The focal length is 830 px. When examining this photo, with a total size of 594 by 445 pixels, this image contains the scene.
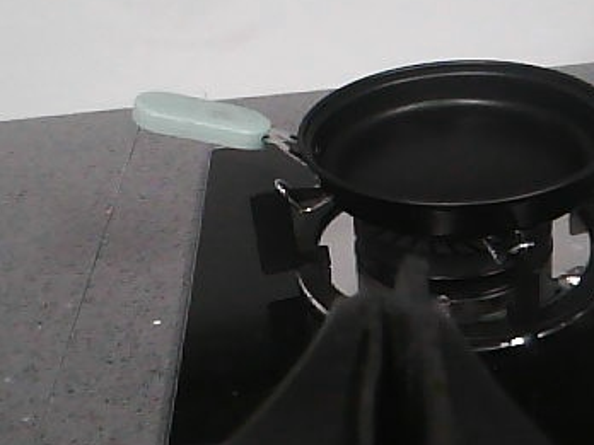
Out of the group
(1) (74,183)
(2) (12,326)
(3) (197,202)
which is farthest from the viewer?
(1) (74,183)

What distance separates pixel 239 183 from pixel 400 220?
8.75 inches

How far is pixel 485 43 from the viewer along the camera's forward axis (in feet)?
2.259

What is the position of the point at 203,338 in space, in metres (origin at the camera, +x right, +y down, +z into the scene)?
(-0.046, 0.058, 0.438)

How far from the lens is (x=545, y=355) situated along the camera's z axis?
0.390 metres

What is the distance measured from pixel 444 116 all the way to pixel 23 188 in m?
0.303

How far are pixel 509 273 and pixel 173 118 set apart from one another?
7.07 inches

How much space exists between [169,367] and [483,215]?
17.4cm

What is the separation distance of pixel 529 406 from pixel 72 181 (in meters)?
0.372

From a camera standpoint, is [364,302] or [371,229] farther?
[371,229]

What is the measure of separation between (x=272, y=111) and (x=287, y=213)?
0.264 metres

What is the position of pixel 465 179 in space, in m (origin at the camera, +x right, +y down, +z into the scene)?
(0.087, -0.022, 0.426)

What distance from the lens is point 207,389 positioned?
0.405 meters

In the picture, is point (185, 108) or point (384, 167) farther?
point (384, 167)

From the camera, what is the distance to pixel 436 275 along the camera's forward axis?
41.1cm

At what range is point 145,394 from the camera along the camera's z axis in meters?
0.411

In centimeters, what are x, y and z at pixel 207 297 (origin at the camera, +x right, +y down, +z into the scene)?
(-4.8, 4.0, 46.7)

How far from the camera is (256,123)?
0.411 m

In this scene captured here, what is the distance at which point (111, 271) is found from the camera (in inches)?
19.87

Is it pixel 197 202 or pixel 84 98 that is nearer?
pixel 197 202

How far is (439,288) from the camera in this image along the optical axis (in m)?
0.414

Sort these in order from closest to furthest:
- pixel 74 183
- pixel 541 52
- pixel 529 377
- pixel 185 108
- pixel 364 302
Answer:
pixel 364 302 < pixel 529 377 < pixel 185 108 < pixel 74 183 < pixel 541 52

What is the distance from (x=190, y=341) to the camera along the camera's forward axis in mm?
437
